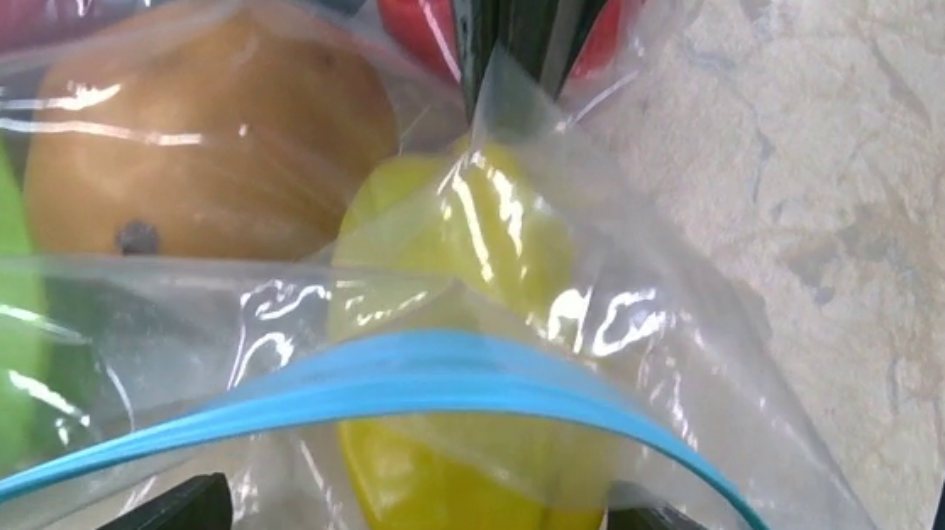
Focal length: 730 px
Query: Getting the yellow fake fruit near (x=480, y=486) to the brown fruit near (x=215, y=126) means moving it which way on screen, right or left? Answer in JSON.
Result: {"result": "left"}
Query: With the yellow fake fruit near (x=480, y=486) as the fixed target, is the brown fruit near (x=215, y=126) moved down or up in the image? Answer in JSON.
Result: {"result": "down"}
